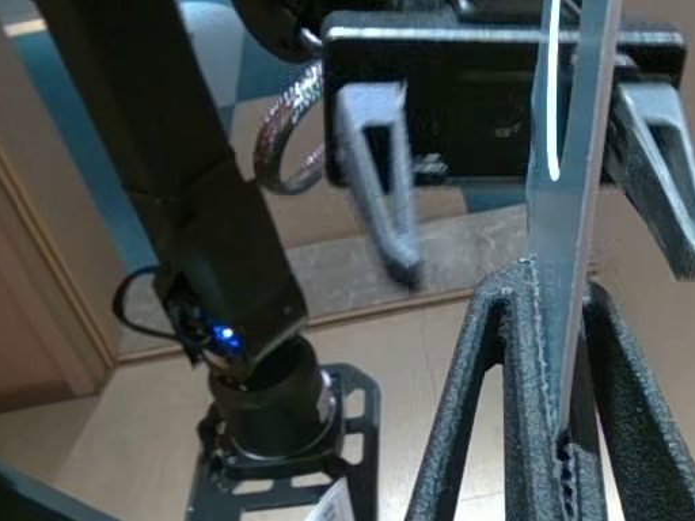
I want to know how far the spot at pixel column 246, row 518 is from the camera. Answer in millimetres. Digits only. 671
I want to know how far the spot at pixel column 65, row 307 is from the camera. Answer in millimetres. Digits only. 1669
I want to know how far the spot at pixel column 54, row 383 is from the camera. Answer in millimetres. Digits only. 1702
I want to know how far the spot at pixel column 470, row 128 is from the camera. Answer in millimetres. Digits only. 268
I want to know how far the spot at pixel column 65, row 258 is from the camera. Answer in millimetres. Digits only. 1652
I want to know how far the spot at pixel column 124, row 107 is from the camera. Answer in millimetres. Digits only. 515
